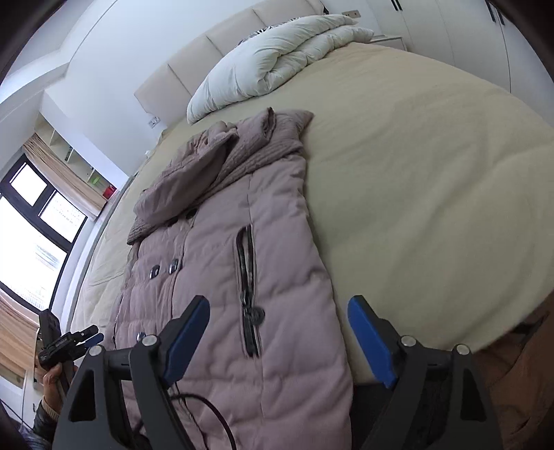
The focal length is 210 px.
[INFO] the white duvet at column 277, row 59 depth: 61.6 cm
[INFO] camera-to-spot at column 155, row 278 distance: 29.4 cm
[INFO] viewer distance to the spot at column 224, row 149: 30.5 cm
[INFO] the white duvet at column 277, row 59 to the spot at column 274, row 305 dist: 88.9 cm
[INFO] camera-to-spot at column 103, row 283 distance: 52.0 cm
[INFO] nearer item, the spot at column 274, row 305 vs the spot at column 365, row 387: The spot at column 365, row 387
